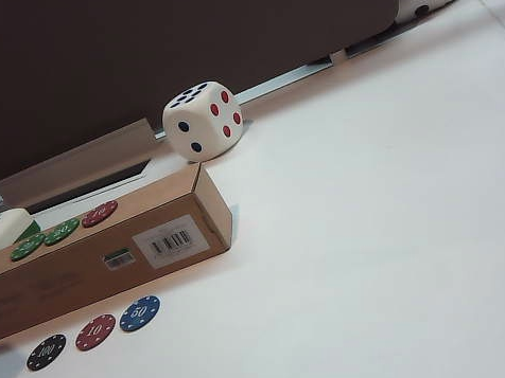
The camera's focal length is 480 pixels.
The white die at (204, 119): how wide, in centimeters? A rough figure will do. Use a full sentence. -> The true width of the white die at (204, 119) is 11 centimeters.
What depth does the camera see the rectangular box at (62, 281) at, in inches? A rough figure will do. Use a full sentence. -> In camera coordinates, the rectangular box at (62, 281) has a depth of 18 inches.
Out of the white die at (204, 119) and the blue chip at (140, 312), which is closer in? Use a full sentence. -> Looking at the white die at (204, 119) and the blue chip at (140, 312), what sits nearer the lens is the blue chip.
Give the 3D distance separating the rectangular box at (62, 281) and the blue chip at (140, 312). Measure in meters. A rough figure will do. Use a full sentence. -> The direct distance between the rectangular box at (62, 281) and the blue chip at (140, 312) works out to 0.10 meters.
